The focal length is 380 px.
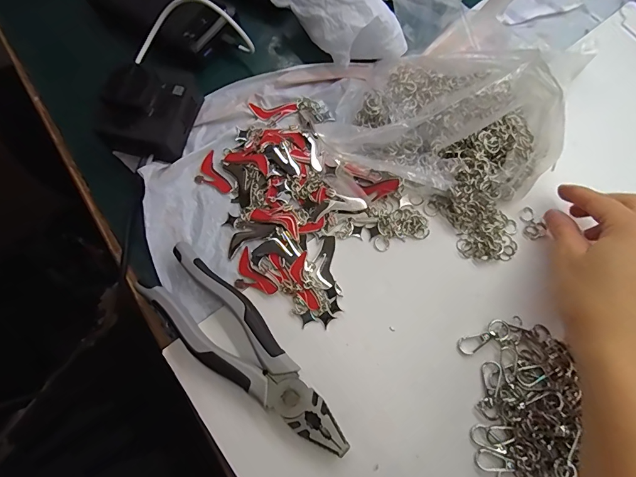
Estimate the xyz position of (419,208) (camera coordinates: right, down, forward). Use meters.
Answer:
(0.087, -0.026, 0.327)

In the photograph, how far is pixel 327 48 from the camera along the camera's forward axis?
1.136 ft

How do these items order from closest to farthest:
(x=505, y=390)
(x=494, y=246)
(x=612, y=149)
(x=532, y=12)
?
(x=505, y=390), (x=494, y=246), (x=612, y=149), (x=532, y=12)

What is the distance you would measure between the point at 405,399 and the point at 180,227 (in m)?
0.23

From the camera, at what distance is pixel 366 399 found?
281mm

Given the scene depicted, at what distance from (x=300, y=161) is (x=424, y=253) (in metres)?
0.14

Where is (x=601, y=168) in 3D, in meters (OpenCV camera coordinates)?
(0.253, -0.063, 0.340)

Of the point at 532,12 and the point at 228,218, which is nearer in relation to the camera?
the point at 228,218

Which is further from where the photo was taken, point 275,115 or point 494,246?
point 275,115

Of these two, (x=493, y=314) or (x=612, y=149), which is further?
(x=612, y=149)

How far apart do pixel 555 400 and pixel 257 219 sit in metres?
0.26

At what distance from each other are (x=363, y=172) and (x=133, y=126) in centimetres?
20.6

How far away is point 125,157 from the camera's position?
14.16 inches

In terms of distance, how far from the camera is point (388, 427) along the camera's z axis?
0.28 metres

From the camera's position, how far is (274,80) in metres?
0.37

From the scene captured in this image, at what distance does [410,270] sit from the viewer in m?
0.31

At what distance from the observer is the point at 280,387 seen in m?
0.27

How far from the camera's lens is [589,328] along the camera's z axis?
0.737 feet

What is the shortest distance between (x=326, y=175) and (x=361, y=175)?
0.03m

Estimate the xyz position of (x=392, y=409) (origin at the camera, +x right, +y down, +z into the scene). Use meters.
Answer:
(0.054, 0.124, 0.278)

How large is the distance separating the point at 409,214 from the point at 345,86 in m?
0.14

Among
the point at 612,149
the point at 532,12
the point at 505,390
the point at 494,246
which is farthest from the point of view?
the point at 532,12

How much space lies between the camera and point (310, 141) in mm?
350
